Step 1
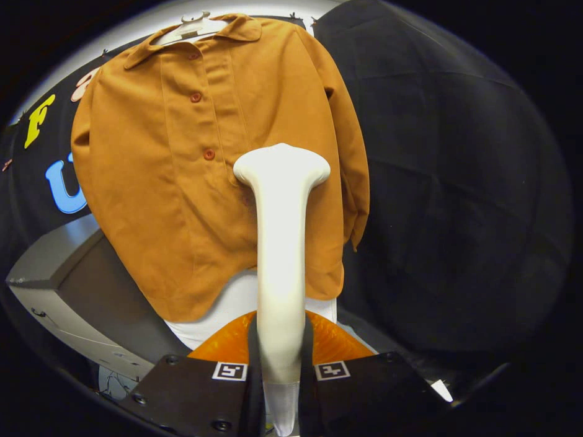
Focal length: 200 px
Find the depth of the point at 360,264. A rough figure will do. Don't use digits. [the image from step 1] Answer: Eighty-two centimetres
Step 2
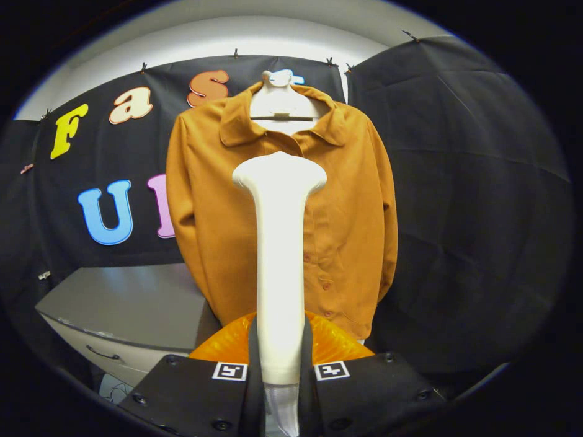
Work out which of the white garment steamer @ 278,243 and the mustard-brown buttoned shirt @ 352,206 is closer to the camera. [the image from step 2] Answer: The white garment steamer
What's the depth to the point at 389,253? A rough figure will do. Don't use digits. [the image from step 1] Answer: Sixty-six centimetres
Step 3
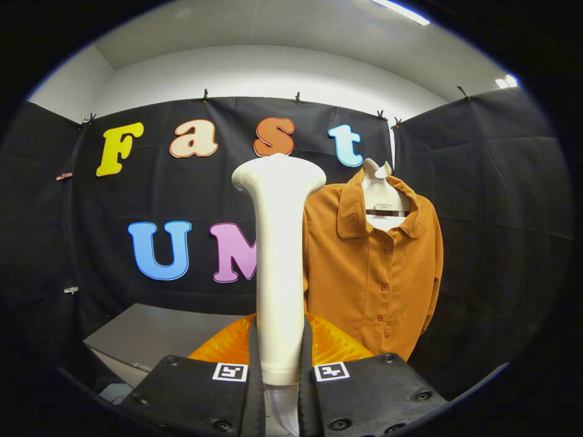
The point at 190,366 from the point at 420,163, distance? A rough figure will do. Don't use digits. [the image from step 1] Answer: Sixty-four centimetres
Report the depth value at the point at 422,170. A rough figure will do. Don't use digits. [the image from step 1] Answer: Forty-eight centimetres
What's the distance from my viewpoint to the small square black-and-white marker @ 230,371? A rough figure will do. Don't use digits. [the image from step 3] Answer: Six centimetres
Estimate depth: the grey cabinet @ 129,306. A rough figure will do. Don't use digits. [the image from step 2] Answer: Twenty-six centimetres
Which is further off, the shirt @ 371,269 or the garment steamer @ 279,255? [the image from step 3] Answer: The shirt
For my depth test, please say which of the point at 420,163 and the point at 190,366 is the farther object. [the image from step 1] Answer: The point at 420,163
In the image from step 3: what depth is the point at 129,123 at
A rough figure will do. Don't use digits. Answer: Seventy-one centimetres
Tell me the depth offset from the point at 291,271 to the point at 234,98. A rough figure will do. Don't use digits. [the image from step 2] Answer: Seventeen centimetres
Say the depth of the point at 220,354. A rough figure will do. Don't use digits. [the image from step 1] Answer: Seven centimetres
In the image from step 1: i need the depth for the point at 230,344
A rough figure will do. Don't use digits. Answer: Eight centimetres
